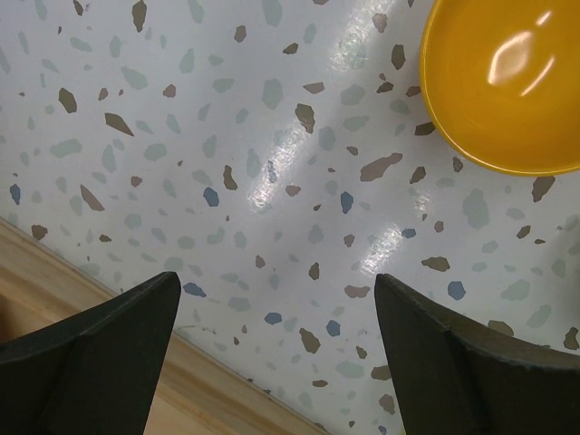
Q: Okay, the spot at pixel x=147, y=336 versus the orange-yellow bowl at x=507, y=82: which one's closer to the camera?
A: the spot at pixel x=147, y=336
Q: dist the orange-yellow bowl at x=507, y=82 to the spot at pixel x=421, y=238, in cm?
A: about 11 cm
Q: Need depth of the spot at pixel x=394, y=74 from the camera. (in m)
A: about 0.22 m
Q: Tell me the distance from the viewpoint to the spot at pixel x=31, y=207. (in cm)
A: about 32 cm
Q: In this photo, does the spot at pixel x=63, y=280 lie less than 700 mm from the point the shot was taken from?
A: yes
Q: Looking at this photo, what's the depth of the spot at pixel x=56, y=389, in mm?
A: about 70 mm
